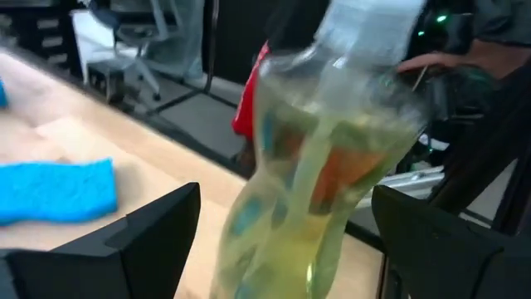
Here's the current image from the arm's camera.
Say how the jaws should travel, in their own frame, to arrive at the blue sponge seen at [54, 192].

Left: 0.206m, down: 0.063m and forward: 0.119m

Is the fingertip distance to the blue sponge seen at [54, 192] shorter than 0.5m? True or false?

True

